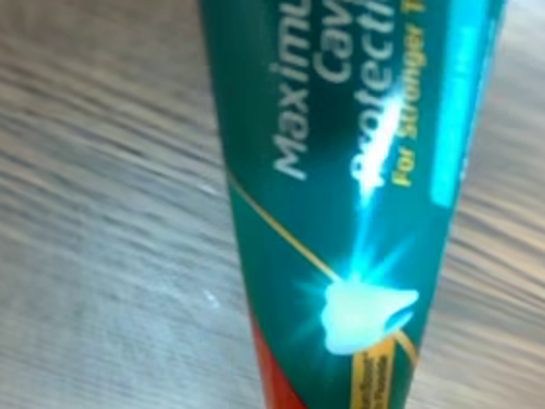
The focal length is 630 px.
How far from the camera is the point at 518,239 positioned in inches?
5.08

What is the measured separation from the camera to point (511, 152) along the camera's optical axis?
0.121 meters

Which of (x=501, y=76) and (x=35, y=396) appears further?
(x=35, y=396)

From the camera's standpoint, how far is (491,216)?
0.418ft

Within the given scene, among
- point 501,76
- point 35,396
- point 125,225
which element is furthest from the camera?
point 35,396

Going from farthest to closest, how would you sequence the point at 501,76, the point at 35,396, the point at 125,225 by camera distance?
the point at 35,396, the point at 125,225, the point at 501,76

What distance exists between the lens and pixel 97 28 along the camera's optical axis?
118mm

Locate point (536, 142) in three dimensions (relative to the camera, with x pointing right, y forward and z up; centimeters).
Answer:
(5.1, 11.9, 1.2)

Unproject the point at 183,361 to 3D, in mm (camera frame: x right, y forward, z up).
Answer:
(-21, 151, -38)

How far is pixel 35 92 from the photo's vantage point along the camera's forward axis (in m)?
0.124

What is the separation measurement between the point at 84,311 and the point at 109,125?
0.151 feet

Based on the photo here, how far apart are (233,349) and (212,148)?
0.050 meters

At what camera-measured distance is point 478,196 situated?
126 mm

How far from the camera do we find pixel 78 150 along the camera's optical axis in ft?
0.423

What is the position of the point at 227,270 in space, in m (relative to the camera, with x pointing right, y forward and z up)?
(-0.009, 0.138, -0.015)

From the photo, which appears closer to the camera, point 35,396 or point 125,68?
point 125,68

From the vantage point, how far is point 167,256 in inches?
5.43

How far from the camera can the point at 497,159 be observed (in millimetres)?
122

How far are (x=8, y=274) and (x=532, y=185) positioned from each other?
0.374ft

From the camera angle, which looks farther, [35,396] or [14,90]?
[35,396]

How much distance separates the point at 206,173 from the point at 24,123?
3.6cm

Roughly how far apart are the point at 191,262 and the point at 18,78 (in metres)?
0.049

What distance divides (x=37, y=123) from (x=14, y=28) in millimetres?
18
